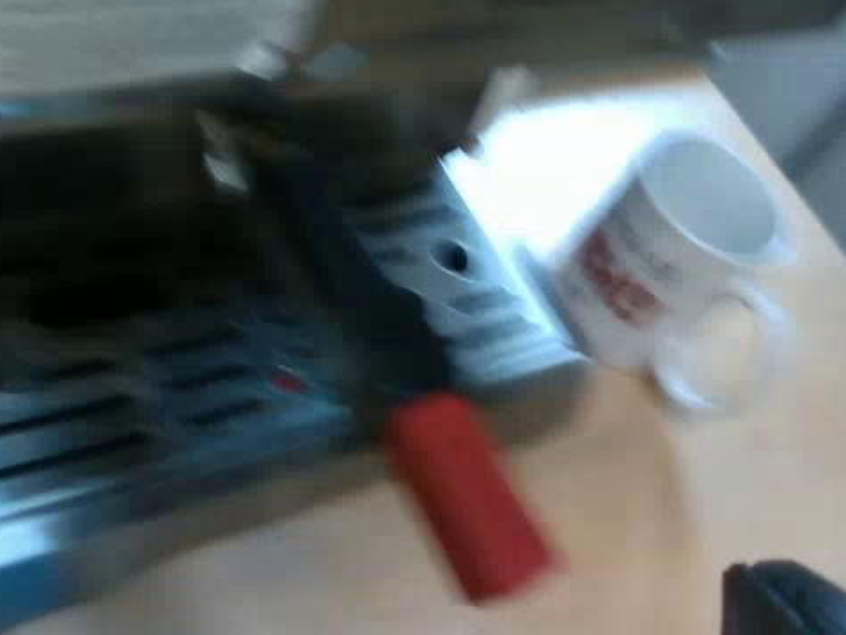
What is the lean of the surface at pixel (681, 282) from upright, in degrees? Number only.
2
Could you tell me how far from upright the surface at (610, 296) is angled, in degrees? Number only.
7
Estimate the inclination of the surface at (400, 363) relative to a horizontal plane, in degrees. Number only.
6
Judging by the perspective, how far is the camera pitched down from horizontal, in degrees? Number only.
45
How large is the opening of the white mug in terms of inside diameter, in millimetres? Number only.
77
